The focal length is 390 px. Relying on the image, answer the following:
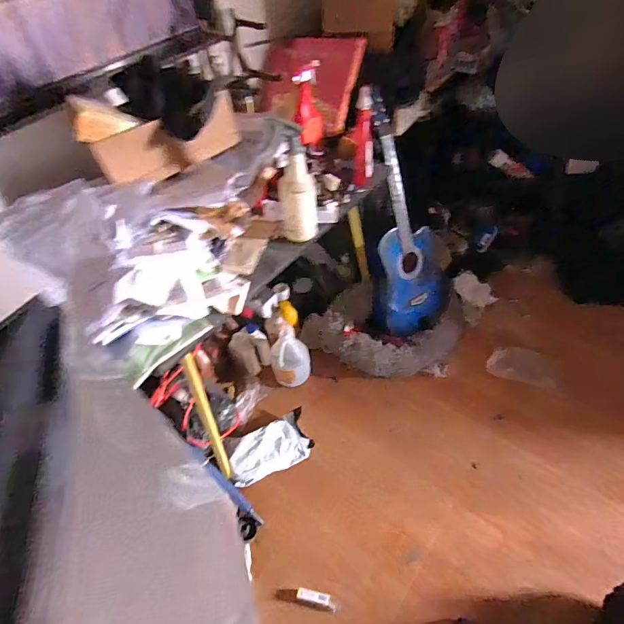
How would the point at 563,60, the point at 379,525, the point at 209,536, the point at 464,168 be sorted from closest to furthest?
the point at 209,536 < the point at 379,525 < the point at 563,60 < the point at 464,168

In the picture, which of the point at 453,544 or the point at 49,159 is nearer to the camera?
the point at 49,159

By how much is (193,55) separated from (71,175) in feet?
1.695

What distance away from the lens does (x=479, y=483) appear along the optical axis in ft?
4.470

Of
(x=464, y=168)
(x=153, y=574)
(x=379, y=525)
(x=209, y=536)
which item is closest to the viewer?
(x=153, y=574)

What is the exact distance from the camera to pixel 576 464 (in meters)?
1.315

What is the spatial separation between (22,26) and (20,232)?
1.701ft

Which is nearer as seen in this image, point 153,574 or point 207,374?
point 153,574

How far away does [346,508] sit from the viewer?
1.325 m

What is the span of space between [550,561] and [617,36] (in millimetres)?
1626

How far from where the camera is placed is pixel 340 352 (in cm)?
159.0

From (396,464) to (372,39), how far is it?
1469mm

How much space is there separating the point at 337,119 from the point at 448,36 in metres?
0.476

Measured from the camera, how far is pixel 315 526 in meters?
1.296

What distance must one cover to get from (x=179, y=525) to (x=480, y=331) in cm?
125.2

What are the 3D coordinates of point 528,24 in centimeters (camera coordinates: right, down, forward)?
(79.6, -105.6, 145.1)

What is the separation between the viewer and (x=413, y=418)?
1.485m

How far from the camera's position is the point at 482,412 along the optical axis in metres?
1.522

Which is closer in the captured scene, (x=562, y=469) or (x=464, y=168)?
(x=562, y=469)

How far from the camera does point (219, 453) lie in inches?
49.68

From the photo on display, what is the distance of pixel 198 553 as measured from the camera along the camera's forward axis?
3.555ft

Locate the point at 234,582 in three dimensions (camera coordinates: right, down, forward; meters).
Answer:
(-0.214, 0.749, 1.093)

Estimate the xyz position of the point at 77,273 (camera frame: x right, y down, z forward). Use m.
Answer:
(-0.447, -0.073, 0.751)
